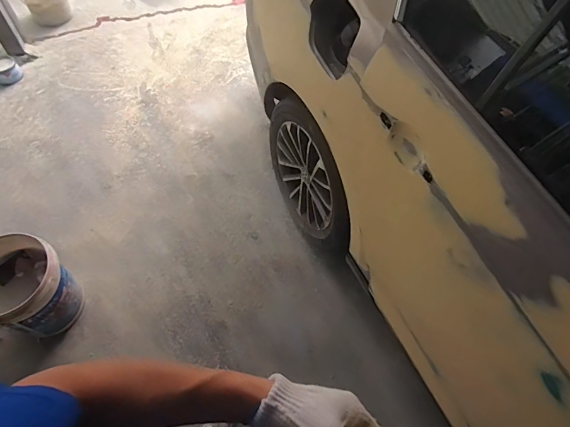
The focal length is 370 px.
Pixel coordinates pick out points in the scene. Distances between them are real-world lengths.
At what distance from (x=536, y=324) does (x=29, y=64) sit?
2770 millimetres

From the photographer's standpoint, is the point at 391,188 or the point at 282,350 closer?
the point at 391,188

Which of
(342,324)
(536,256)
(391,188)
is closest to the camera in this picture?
(536,256)

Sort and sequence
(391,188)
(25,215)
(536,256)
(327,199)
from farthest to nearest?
(25,215) → (327,199) → (391,188) → (536,256)

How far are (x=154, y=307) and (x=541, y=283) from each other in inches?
52.78

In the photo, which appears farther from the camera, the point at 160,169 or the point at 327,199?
the point at 160,169

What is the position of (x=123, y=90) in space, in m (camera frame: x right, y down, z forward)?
(-0.969, -0.737, 2.138)

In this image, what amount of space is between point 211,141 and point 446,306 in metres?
1.43

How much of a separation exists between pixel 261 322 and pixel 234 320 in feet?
0.37

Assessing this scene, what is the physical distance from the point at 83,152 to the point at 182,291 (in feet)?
3.22

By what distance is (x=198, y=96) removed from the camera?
2.19 m

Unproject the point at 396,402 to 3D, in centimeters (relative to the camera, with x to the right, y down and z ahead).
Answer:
(40.1, 68.3, 133.9)

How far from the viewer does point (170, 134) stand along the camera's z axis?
2.01m

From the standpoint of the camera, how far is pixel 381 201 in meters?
1.12

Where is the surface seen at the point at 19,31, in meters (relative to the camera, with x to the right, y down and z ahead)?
(-1.623, -1.113, 2.155)

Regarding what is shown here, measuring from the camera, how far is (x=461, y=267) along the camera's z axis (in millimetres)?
796

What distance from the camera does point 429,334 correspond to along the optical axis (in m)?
1.06

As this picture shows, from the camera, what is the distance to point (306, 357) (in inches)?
57.44

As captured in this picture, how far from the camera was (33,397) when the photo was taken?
30.2 cm

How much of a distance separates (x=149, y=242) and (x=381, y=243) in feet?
3.46

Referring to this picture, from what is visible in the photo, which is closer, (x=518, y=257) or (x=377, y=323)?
(x=518, y=257)

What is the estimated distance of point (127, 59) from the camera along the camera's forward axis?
2327 millimetres

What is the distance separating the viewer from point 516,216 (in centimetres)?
70.5
